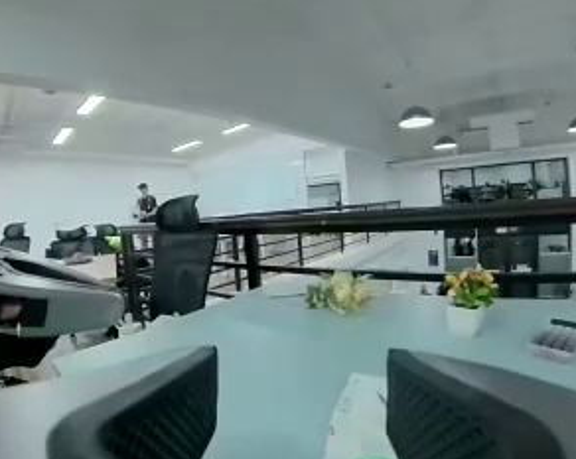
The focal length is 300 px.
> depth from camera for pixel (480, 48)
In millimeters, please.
3377 mm or so.
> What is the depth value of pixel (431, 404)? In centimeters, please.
The depth is 7 cm.
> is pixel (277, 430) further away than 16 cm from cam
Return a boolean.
true
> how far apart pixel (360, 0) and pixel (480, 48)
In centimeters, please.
roughly 208 cm
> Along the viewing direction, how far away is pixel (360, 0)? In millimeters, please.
2760 mm, roughly.
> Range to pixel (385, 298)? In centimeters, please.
Roughly 85 cm from the viewpoint.
